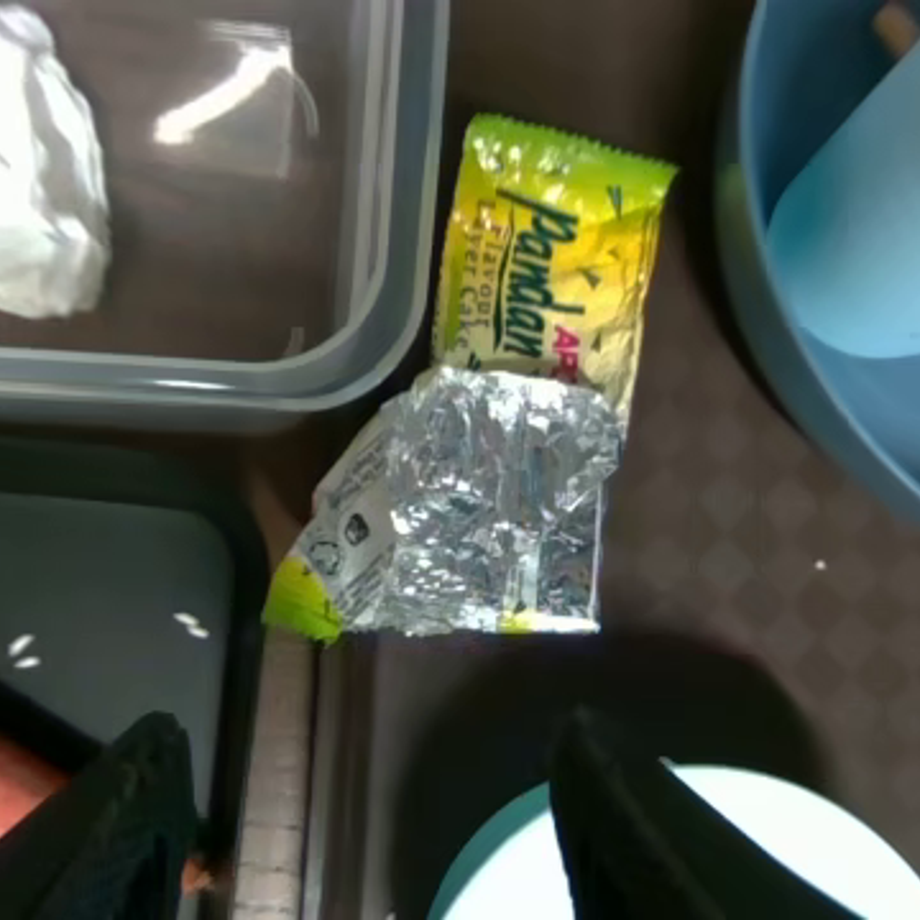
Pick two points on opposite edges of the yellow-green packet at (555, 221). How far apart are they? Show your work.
True span ≈ 6.0 cm
Edges: (527, 373), (572, 137)
Span in the image = sqrt((572 - 527)^2 + (373 - 137)^2) = 240 px
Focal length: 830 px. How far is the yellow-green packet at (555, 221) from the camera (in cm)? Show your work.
Depth = focal length * true span / span in the image = 830 * 6.0 / 240 = 20.8 cm
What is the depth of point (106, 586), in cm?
20.3
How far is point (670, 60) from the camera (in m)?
0.236
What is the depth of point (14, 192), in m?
0.191
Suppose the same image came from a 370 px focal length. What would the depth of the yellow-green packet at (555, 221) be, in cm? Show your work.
Depth = focal length * true span / span in the image = 370 * 6.0 / 240 = 9.2 cm
